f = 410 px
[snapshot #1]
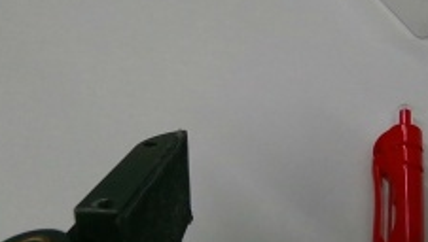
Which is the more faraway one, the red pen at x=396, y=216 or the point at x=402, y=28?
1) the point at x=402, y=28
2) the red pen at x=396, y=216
1
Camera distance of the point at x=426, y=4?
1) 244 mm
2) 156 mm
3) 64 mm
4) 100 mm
2
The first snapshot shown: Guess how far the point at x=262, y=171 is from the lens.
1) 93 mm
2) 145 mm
2
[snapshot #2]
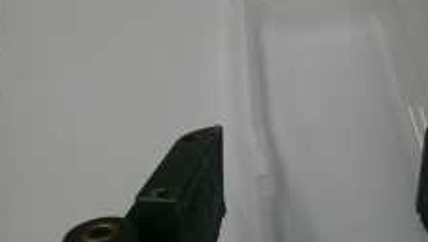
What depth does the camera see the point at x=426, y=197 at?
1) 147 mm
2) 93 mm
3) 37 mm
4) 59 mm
2
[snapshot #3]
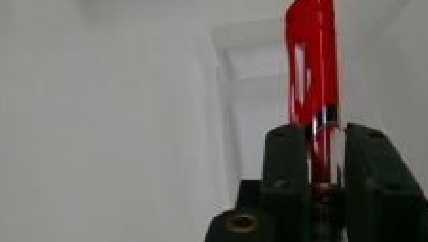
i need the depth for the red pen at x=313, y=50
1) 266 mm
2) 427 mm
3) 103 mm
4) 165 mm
3
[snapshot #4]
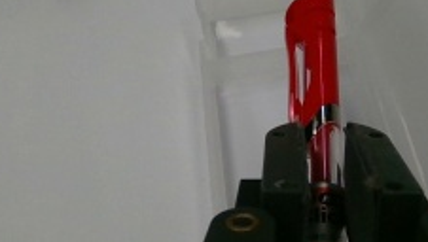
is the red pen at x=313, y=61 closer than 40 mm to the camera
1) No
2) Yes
1
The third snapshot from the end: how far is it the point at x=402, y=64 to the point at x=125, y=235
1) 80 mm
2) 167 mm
2
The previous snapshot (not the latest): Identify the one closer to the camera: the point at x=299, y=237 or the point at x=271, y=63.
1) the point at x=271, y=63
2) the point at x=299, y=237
2
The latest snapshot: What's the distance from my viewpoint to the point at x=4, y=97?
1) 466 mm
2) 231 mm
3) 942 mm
2
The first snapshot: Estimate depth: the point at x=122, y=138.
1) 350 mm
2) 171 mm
2
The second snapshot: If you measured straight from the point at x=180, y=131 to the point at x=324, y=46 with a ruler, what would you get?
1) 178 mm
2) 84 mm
2
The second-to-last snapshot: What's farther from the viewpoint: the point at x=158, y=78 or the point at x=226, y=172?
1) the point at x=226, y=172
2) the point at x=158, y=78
2
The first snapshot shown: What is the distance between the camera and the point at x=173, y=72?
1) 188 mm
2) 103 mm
1
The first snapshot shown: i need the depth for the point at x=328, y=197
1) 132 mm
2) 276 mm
1
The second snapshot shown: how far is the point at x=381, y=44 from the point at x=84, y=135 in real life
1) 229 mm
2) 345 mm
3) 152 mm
3
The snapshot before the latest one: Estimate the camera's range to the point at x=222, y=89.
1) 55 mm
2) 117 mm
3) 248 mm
3
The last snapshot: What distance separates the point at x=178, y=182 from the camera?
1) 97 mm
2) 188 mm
2
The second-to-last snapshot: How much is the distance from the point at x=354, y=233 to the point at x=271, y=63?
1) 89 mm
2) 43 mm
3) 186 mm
3
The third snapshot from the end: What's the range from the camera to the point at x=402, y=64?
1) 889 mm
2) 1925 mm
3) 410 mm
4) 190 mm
4
